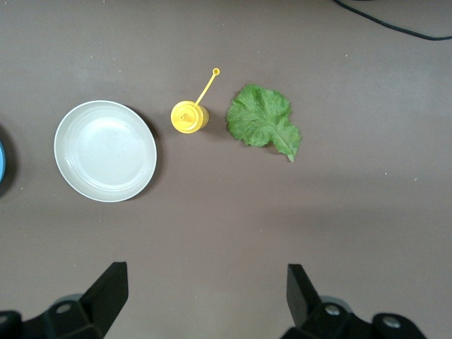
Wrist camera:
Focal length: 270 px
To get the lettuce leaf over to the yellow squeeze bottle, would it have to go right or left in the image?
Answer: left
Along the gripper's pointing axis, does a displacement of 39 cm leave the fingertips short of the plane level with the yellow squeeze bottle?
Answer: no
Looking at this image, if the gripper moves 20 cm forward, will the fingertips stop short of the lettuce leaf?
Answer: yes
